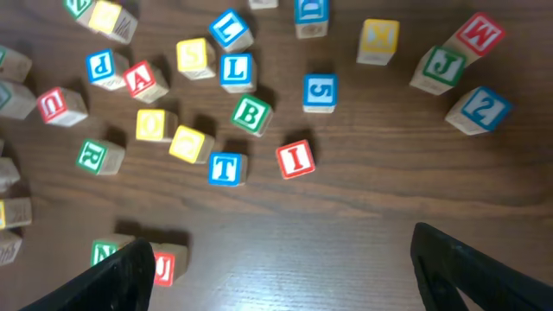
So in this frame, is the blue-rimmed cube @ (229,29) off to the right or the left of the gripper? left
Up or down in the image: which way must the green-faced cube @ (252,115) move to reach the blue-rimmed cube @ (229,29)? up
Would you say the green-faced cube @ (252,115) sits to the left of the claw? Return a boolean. True
